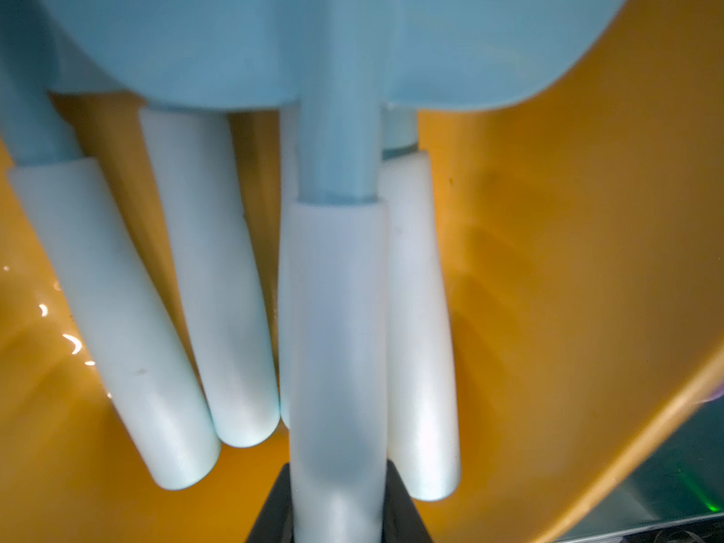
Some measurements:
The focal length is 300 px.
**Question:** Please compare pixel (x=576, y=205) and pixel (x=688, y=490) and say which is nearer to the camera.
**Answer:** pixel (x=576, y=205)

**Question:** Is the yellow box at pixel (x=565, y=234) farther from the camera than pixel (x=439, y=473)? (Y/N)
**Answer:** N

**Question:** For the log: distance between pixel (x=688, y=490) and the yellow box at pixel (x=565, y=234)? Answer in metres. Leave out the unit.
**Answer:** 0.390

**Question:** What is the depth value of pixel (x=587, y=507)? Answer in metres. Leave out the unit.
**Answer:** 0.071

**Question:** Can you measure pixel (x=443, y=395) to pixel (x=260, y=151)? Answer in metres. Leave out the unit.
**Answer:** 0.085

